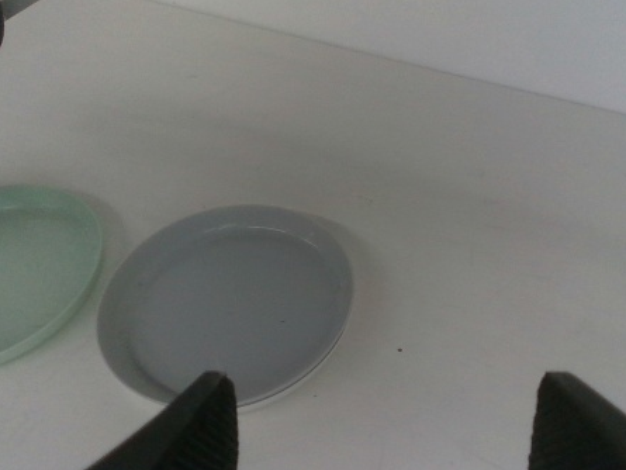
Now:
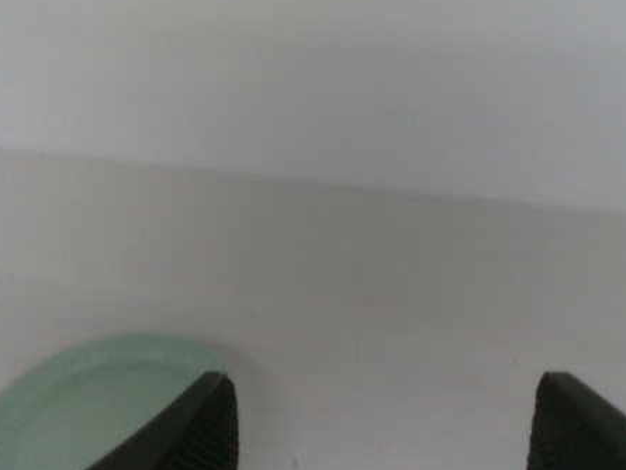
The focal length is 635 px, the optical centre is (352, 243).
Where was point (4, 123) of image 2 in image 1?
out of view
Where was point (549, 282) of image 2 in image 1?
out of view
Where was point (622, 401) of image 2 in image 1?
out of view
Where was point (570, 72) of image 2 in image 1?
out of view
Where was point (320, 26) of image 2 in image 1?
out of view
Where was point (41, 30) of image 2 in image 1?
out of view
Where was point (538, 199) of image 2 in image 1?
out of view
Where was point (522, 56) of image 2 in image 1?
out of view
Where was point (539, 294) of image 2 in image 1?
out of view
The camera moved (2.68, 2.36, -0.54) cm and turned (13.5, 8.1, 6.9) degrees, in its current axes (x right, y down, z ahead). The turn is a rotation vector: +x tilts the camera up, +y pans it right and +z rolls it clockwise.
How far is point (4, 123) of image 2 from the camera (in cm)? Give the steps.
In image 1: out of view, so can't triangulate
Depth ≈ 75.7 cm
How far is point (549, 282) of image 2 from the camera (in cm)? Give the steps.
In image 1: out of view, so can't triangulate
Depth ≈ 58.5 cm
